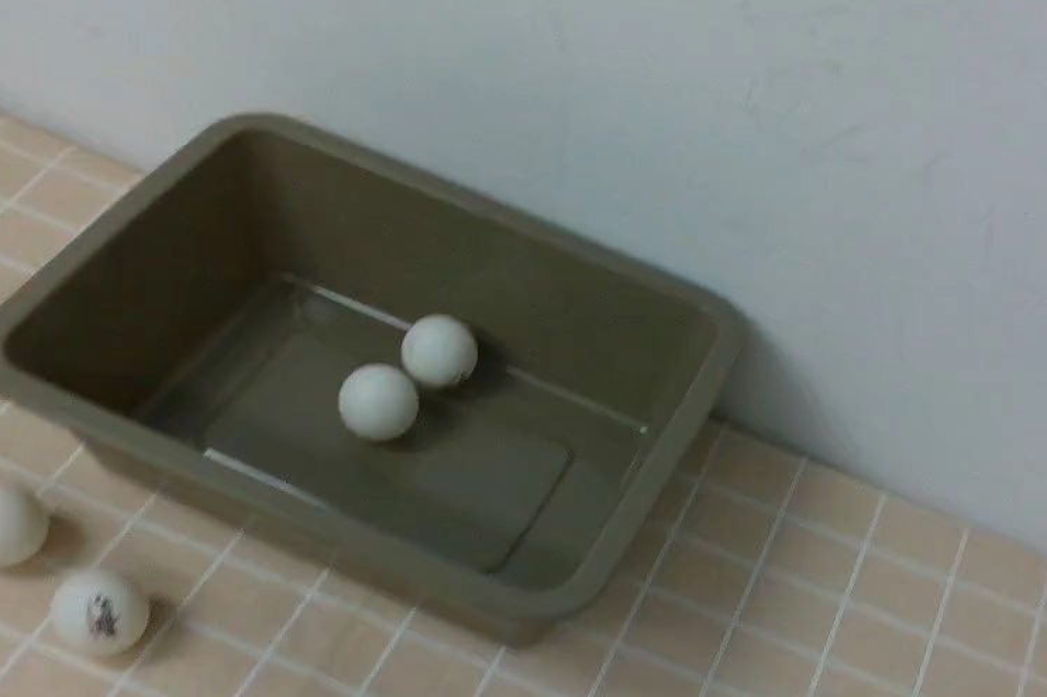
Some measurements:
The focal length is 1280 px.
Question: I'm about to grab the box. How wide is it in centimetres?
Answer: 30.4 centimeters

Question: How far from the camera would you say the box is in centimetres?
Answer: 52.3 centimeters

